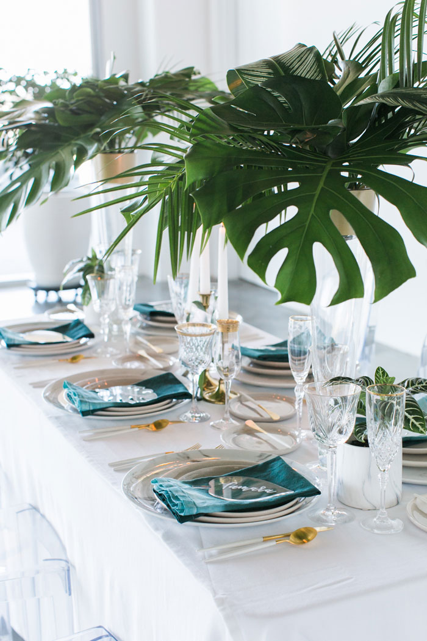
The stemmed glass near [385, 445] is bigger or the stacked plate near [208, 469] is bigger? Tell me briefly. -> The stacked plate, at its longest.
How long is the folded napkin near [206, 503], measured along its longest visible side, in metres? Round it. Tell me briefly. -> It comes to about 0.2 m.
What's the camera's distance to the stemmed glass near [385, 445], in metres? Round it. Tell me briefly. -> Approximately 1.5 m.
